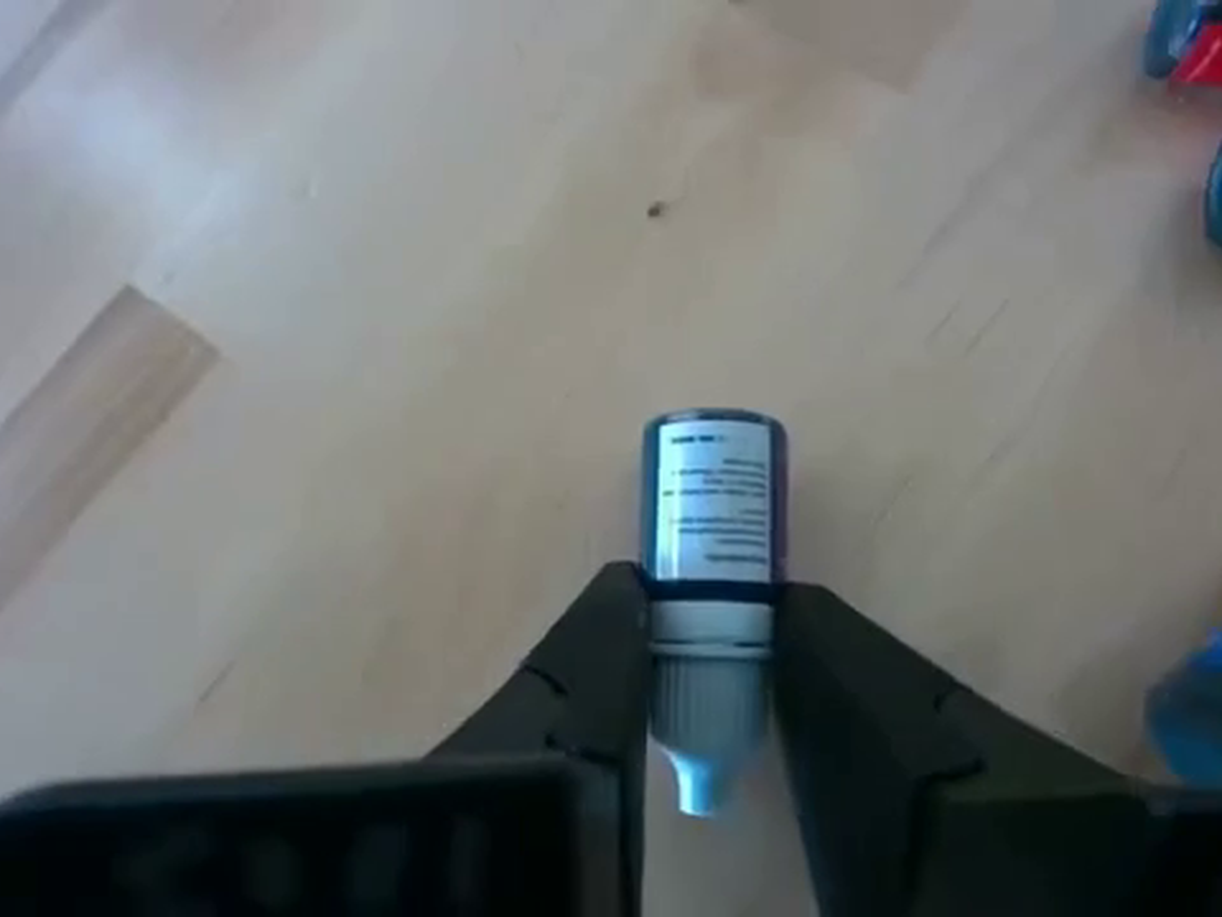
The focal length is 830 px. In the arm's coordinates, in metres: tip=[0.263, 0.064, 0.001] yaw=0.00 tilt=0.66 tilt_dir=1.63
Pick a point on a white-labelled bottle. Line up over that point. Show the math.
White-labelled bottle: pixel (716, 497)
Going straight down, the gripper lands at: (729, 613)
Error right in the picture ≈ -0.002 m
Error up in the picture ≈ 0.011 m
Picture right, in the arm's axes = (cos(yaw), sin(yaw)) = (cos(0.00), sin(0.00)) = (1.000, 0.000)
Picture up, in the arm's axes = (-sin(yaw), cos(yaw)) = (0.000, 1.000)
Move = error right × picture right + error up × picture up = -0.002 × (1.000, 0.000) + 0.011 × (0.000, 1.000) = (-0.002, 0.011) m
Target = tip + move = (0.263, 0.064) + (-0.002, 0.011) = (0.261, 0.075) m
Distance to move = √((-0.002)² + 0.011²) = 0.011 m
Lined up before the move (within 0.02 m)? 0.011 < 0.02, so yes
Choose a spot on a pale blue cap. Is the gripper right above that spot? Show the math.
Pale blue cap: pixel (698, 767)
Going straight down, the gripper lands at: (729, 613)
Error right in the picture ≈ -0.004 m
Error up in the picture ≈ -0.019 m
Picture right, in the arm's axes = (cos(yaw), sin(yaw)) = (cos(0.00), sin(0.00)) = (1.000, 0.000)
Picture up, in the arm's axes = (-sin(yaw), cos(yaw)) = (0.000, 1.000)
Move = error right × picture right + error up × picture up = -0.004 × (1.000, 0.000) + (-0.019) × (0.000, 1.000) = (-0.004, -0.019) m
Target = tip + move = (0.263, 0.064) + (-0.004, -0.019) = (0.259, 0.045) m
Distance to move = √((-0.004)² + (-0.019)²) = 0.019 m
Lined up (within 0.02 m)? 0.019 < 0.02, so yes
